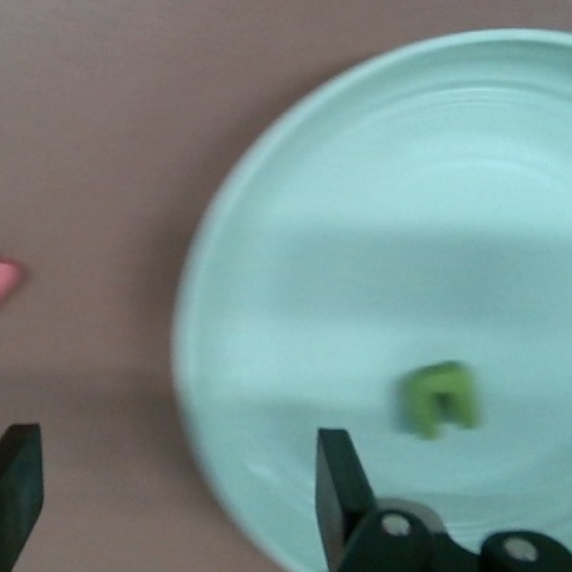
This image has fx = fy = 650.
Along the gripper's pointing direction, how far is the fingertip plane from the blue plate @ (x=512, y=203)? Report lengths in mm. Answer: Approx. 61 mm.
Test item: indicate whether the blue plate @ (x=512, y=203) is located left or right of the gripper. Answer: Right.
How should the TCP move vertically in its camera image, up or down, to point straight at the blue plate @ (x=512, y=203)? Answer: Up.
